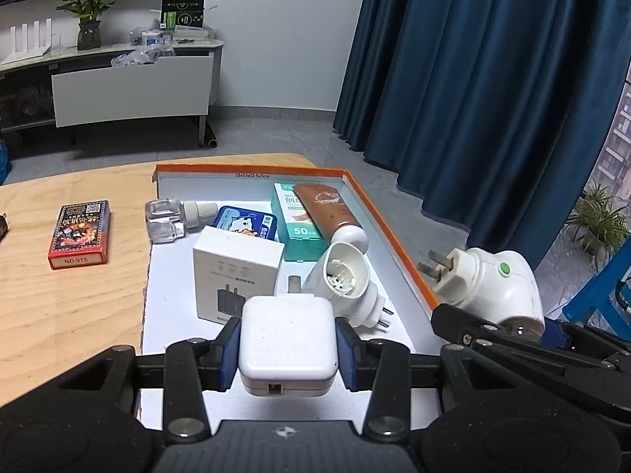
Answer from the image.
Compared with the brown tube, which side edge of the frame is the TV console farther from, right or left?
right
Does a leftward nudge carry the red card deck toward the centre or away from the centre of the image?
away from the centre
Suppose you tipped the photo onto its side so its top edge faced right. Which of the white square charger or the red card deck would sit nearer the left edge?
the white square charger
If someone said the TV console is nearer the camera than the white square charger, would they be right or wrong?
wrong
Does nudging the brown tube on its right side, as the camera sees it, move it closer or farther, relative to the red card deck?
closer
In the OpenGL convention, where the camera looks down the negative z axis, which object has a z value nearer to zero, the white square charger or the TV console?
the white square charger
